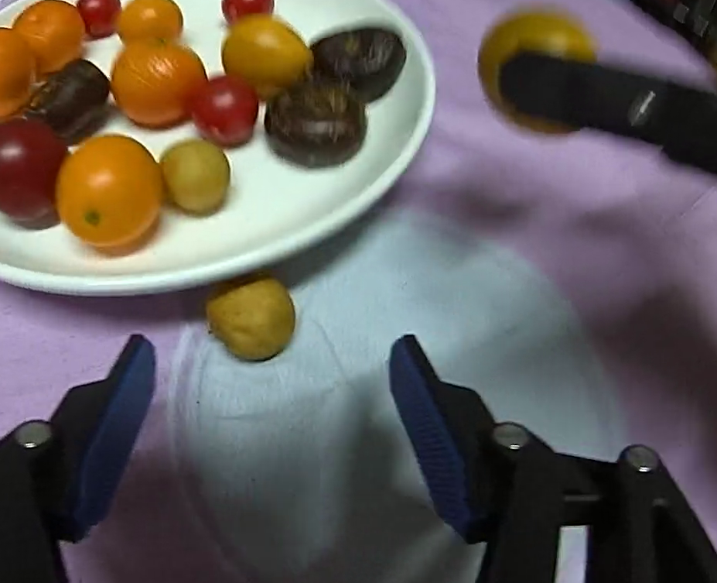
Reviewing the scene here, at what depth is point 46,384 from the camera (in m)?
0.129

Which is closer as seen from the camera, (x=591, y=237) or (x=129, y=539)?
(x=129, y=539)

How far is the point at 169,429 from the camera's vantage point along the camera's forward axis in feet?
0.438

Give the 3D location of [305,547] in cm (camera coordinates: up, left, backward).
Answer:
(-7.5, 1.2, -12.3)

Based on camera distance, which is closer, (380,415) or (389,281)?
(380,415)

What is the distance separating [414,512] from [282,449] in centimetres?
4.5

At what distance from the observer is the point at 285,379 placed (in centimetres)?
15.0

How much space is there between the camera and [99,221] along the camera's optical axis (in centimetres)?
12.9

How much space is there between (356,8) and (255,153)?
11.6 centimetres

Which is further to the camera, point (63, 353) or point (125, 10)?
point (125, 10)

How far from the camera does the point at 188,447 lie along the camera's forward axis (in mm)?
132

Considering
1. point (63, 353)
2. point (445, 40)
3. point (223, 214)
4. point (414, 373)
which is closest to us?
point (414, 373)

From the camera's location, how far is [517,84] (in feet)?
0.349

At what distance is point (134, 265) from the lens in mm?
147

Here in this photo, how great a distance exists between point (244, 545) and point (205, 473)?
2.5 centimetres

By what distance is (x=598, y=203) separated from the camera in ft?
0.712

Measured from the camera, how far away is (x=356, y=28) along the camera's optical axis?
7.93 inches

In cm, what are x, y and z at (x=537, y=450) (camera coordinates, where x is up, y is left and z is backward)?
(-3.0, -3.4, -8.0)

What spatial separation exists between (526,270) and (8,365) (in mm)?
199

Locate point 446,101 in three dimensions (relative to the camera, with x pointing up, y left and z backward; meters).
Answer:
(0.099, -0.050, -0.239)

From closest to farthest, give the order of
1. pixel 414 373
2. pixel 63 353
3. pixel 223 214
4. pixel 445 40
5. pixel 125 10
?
pixel 414 373, pixel 63 353, pixel 223 214, pixel 125 10, pixel 445 40

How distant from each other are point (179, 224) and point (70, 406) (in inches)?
3.81

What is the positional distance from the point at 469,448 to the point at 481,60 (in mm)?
100
